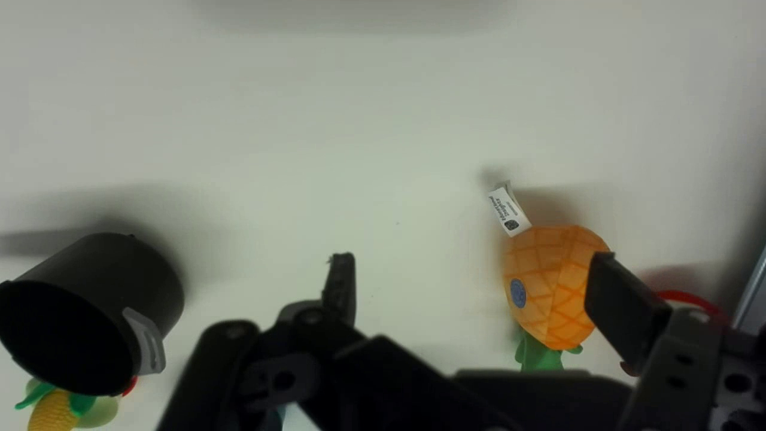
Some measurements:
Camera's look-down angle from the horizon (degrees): 65
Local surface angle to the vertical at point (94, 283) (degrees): 3
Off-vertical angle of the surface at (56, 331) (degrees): 54
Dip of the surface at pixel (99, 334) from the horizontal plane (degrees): 34
